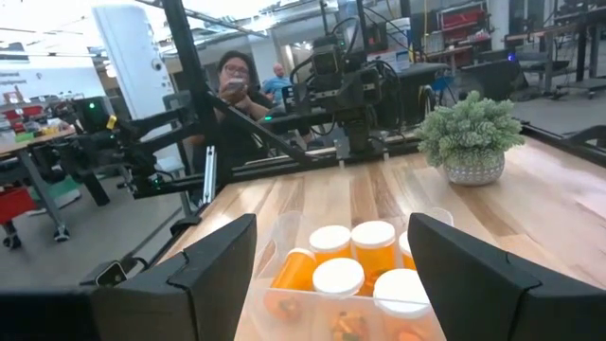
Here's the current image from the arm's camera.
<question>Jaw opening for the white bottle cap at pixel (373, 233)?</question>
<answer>Roughly 0.044 m</answer>
